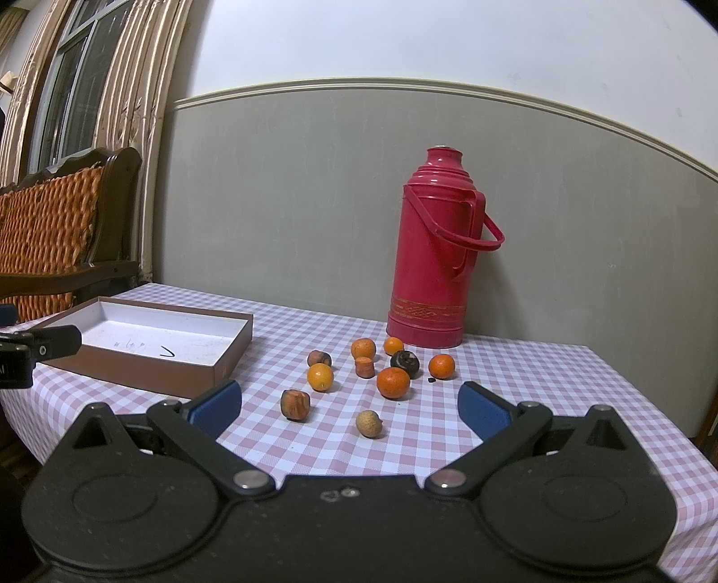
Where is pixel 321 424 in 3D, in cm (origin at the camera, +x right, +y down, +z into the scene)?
(-3.2, 12.7, 33.4)

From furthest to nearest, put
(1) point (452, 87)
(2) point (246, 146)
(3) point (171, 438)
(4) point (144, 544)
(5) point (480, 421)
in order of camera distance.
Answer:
(2) point (246, 146) → (1) point (452, 87) → (5) point (480, 421) → (3) point (171, 438) → (4) point (144, 544)

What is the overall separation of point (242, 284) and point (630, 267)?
0.984 meters

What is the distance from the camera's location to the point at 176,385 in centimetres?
33.4

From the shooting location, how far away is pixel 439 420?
357 millimetres

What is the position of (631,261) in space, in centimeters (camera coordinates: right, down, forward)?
(67.2, -9.9, 58.8)

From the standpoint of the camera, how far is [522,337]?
69.2cm

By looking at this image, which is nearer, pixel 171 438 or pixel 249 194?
pixel 171 438

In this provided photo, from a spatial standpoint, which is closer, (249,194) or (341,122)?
(341,122)

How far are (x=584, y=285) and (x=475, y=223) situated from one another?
14.56 inches

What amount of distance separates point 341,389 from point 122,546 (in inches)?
15.35

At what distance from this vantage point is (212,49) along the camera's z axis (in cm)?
74.3

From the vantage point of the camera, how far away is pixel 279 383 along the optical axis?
412mm

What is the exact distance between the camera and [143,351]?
0.426m

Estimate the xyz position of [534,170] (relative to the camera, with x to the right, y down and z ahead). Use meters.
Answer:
(0.403, -0.292, 0.616)

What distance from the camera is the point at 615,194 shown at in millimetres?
571

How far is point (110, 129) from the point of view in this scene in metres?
0.748

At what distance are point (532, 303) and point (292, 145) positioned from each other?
669 mm

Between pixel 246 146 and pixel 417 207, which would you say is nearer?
pixel 417 207

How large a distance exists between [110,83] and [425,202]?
1.108 m

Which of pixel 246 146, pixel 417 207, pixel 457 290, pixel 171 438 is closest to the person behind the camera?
pixel 171 438

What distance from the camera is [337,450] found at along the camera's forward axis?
29.3 centimetres

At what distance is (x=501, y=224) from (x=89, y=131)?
1788mm
